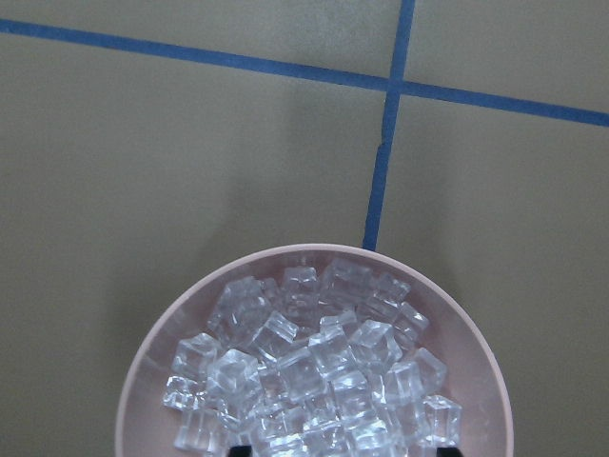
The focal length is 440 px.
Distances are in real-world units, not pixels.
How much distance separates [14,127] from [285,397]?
27.5 cm

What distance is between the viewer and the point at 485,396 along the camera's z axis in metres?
0.239

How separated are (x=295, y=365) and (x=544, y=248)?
203 millimetres

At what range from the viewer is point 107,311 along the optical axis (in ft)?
1.053

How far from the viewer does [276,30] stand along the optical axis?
1.066 feet

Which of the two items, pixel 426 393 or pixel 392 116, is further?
pixel 392 116

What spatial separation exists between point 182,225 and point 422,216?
17.6 cm

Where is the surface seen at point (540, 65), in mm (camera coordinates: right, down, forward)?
(174, -120, 324)

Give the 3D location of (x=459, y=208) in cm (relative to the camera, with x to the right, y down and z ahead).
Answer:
(11.2, -1.4, 32.3)

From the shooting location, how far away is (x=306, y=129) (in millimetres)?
323

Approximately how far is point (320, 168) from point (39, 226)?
210mm

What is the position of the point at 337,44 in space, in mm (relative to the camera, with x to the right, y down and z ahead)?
(23, -135, 325)

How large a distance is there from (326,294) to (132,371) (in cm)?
11.3

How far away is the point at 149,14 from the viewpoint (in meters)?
0.325

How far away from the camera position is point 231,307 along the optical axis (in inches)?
10.10

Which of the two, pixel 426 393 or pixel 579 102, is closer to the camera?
pixel 426 393

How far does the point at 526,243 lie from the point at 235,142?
22.6cm

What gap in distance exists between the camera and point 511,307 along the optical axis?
32.2 cm

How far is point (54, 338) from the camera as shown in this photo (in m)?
0.321

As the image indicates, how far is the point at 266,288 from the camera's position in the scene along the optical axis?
273mm

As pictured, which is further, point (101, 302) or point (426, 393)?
point (101, 302)
